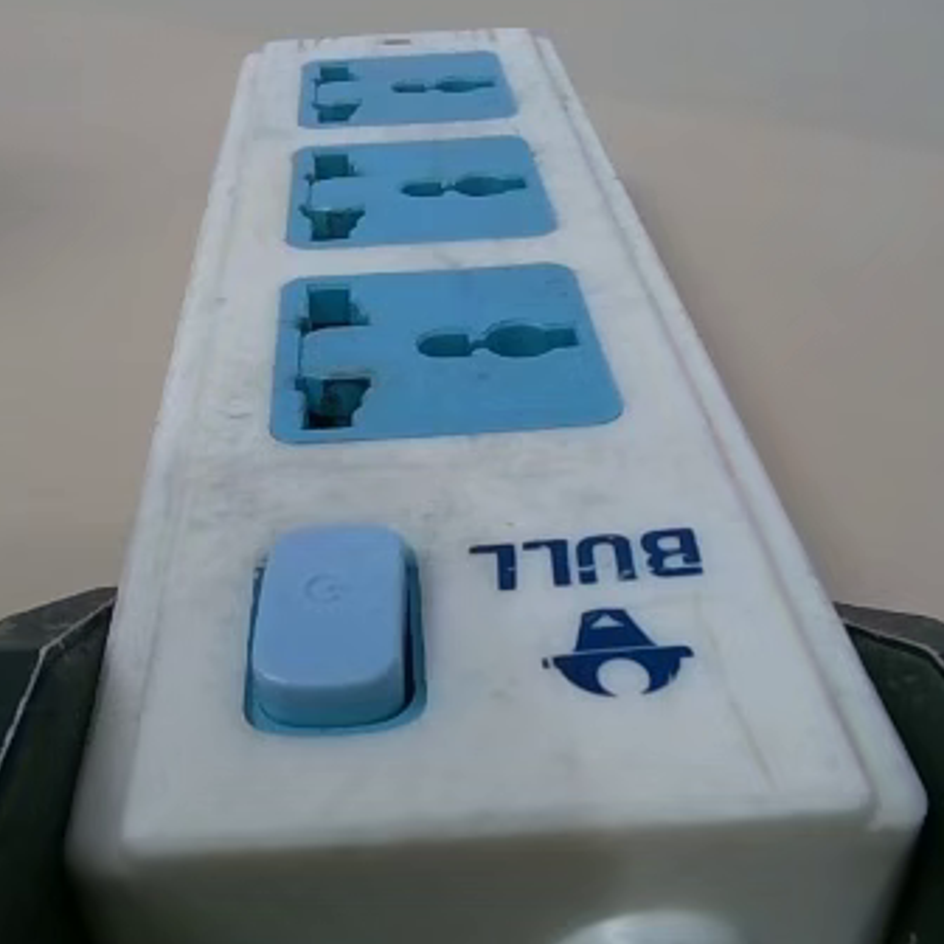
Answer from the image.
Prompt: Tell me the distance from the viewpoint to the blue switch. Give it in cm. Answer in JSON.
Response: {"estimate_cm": 7.9}

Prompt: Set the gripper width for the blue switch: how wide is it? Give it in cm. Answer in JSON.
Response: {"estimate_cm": 1.1}

